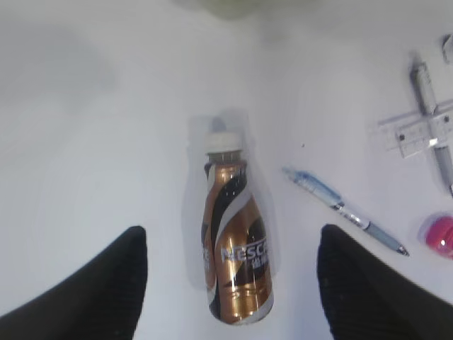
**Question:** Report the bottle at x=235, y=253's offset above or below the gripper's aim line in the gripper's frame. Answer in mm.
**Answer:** down 100 mm

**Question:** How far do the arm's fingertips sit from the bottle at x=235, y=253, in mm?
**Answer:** 167 mm

